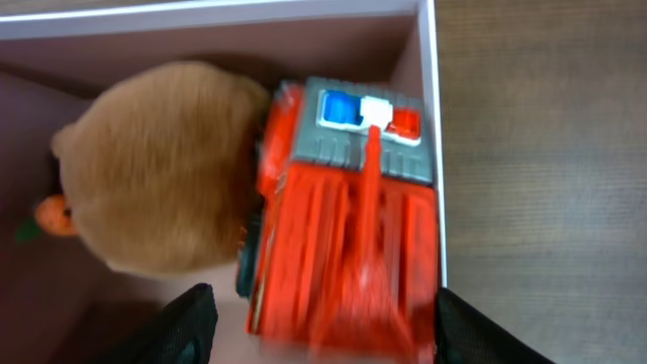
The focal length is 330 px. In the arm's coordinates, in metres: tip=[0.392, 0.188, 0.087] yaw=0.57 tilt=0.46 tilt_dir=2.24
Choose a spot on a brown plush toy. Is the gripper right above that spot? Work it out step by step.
Brown plush toy: pixel (154, 153)
Spot straight below the gripper: (319, 301)
Offset right in the picture ≈ -0.064 m
Offset up in the picture ≈ 0.045 m
Picture right, in the arm's axes = (cos(yaw), sin(yaw)) = (cos(0.57), sin(0.57)) = (0.842, 0.540)
Picture up, in the arm's axes = (-sin(yaw), cos(yaw)) = (-0.540, 0.842)
Move = offset right · picture right + offset up · picture up = -0.064 · (0.842, 0.540) + 0.045 · (-0.540, 0.842) = (-0.078, 0.003) m
Target = tip + move = (0.392, 0.188) + (-0.078, 0.003) = (0.314, 0.191) m
Length of the move = √((-0.078)² + 0.003²) = 0.078 m
Lined up (within 0.02 m)? 0.078 ≥ 0.02, so no
